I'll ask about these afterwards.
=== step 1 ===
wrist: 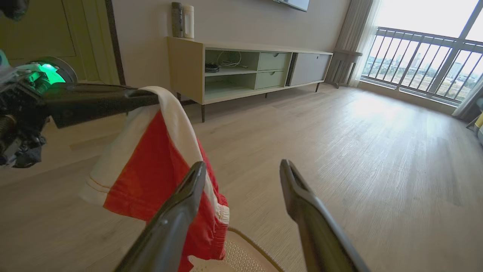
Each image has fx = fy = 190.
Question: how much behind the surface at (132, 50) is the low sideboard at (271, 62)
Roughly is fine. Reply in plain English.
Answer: 0.4 meters behind.

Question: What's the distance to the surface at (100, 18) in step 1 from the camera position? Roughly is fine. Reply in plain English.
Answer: Roughly 1.1 meters from the viewpoint.

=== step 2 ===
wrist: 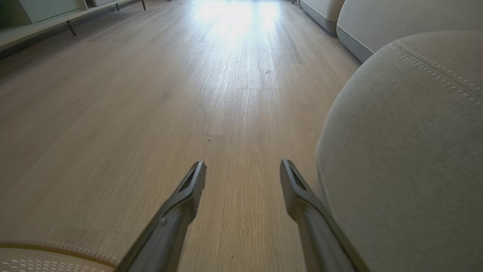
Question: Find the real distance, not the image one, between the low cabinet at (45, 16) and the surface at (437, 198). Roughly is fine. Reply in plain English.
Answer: Straight line: 1.7 meters.

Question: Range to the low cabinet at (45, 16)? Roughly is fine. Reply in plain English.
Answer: Roughly 1.0 meters.

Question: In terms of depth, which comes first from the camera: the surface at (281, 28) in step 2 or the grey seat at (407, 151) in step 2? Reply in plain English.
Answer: I'd say the grey seat at (407, 151) in step 2.

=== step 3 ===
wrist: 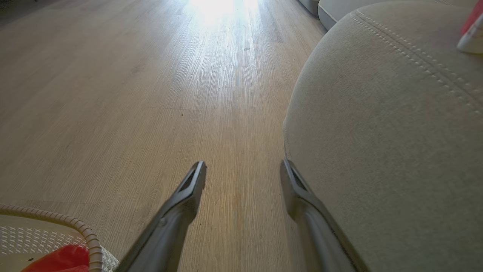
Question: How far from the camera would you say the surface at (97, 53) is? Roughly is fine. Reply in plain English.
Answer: Close to 0.8 meters.

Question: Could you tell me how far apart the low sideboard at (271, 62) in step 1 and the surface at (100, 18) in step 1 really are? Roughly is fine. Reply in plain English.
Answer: Around 1.2 meters.

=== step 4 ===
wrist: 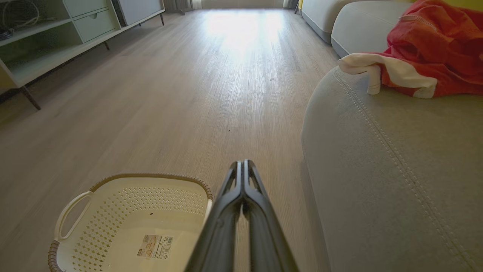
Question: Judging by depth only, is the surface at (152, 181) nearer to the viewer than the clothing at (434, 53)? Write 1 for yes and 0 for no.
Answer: 0

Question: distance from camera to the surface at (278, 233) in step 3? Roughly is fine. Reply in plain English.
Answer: That's 0.4 meters.

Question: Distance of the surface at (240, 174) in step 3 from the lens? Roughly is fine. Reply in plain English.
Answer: 0.4 meters or so.

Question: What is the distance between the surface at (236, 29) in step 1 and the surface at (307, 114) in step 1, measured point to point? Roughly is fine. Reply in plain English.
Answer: approx 1.0 meters

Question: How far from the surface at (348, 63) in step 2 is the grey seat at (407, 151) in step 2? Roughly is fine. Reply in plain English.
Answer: 1.0 meters

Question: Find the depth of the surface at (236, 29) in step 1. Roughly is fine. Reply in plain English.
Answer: 1.7 meters.

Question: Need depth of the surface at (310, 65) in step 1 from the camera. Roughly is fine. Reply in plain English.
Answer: Approximately 2.1 meters.

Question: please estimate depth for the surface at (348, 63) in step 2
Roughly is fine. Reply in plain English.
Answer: 1.0 meters.

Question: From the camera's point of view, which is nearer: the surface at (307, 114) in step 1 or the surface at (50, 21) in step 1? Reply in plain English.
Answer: Closer: the surface at (50, 21) in step 1

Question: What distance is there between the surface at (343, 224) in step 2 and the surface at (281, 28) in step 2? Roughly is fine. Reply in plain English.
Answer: Estimated: 1.6 meters.

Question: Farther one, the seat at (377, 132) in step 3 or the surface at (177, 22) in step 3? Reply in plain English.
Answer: I think the surface at (177, 22) in step 3.

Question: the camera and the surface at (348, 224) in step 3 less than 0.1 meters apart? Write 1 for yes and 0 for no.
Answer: 0

